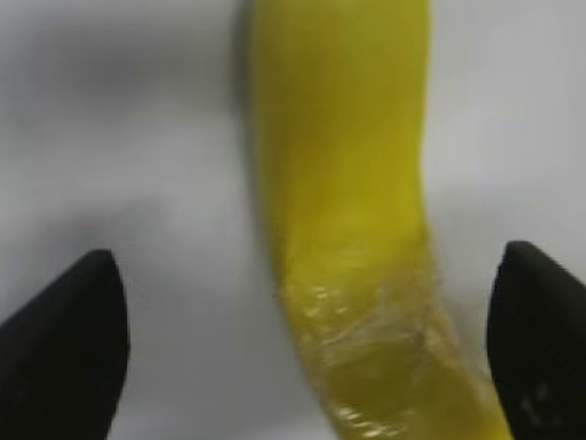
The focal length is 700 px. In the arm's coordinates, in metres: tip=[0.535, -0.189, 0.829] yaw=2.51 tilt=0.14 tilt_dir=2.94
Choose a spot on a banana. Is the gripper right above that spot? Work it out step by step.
Banana: pixel (353, 227)
Going straight down, the gripper lands at: (303, 265)
Error right in the picture: about 0.010 m
Error up in the picture: about 0.007 m
Picture right, in the arm's axes = (cos(yaw), sin(yaw)) = (cos(2.51), sin(2.51)) = (-0.807, 0.590)
Picture up, in the arm's axes = (-sin(yaw), cos(yaw)) = (-0.590, -0.807)
Move = error right * picture right + error up * picture up = 0.010 * (-0.807, 0.590) + 0.007 * (-0.590, -0.807) = (-0.012, 0.000) m
Goal = tip + move = (0.535, -0.189) + (-0.012, 0.000) = (0.523, -0.189) m
Length of the move = sqrt((-0.012)^2 + 0.000^2) = 0.012 m
Lined up (within 0.02 m)? 0.012 < 0.02, so yes
